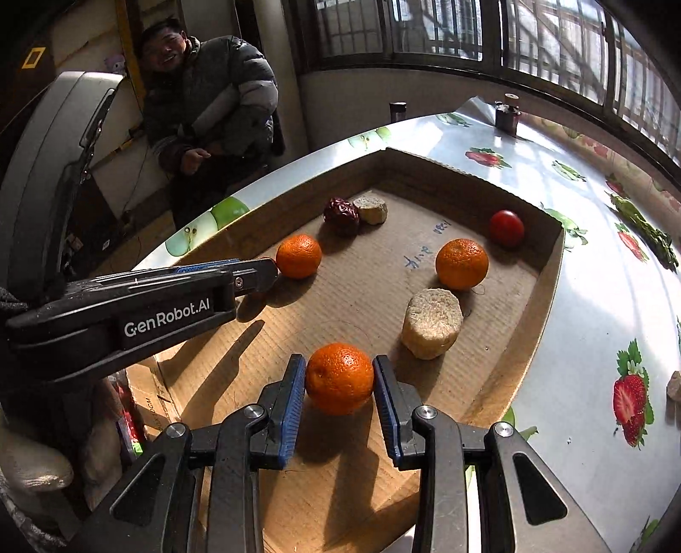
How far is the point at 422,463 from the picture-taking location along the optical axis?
6.3cm

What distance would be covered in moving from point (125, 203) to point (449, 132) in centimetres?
199.4

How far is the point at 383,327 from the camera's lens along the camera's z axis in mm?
154

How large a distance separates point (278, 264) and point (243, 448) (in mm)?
132

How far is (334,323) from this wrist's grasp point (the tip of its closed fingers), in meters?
0.036

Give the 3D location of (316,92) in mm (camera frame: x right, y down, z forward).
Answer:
(-141, -1420, 1436)

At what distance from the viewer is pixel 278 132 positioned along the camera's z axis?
1.461 m

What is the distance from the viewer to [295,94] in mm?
1414

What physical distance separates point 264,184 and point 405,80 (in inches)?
52.94

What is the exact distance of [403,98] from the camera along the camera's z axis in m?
1.103

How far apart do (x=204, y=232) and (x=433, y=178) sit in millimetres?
229

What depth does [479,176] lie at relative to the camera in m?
0.270

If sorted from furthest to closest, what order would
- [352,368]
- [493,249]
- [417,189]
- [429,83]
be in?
1. [429,83]
2. [417,189]
3. [493,249]
4. [352,368]

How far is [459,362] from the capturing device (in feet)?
0.440

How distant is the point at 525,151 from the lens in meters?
0.337

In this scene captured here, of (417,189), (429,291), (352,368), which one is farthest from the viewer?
(417,189)

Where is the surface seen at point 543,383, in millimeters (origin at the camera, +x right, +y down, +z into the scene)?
(127, 55, 116)

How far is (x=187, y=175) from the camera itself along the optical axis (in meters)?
0.697

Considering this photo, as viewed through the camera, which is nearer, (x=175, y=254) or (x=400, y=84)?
(x=175, y=254)

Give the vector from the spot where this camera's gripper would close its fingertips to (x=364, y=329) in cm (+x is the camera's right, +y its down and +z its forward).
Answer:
(1.6, -1.5, 2.6)

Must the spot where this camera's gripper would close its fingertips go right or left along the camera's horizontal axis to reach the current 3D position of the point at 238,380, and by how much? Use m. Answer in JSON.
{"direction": "left", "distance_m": 0.060}

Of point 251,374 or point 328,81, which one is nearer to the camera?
point 251,374

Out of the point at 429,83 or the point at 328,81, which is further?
the point at 328,81

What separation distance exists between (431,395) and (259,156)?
105.8 cm

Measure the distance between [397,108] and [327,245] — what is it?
1.032 m

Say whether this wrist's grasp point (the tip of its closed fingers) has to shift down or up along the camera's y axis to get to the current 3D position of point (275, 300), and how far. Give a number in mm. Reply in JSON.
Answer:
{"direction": "up", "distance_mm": 32}

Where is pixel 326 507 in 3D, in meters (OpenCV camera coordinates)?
(-0.005, 0.103, 0.095)
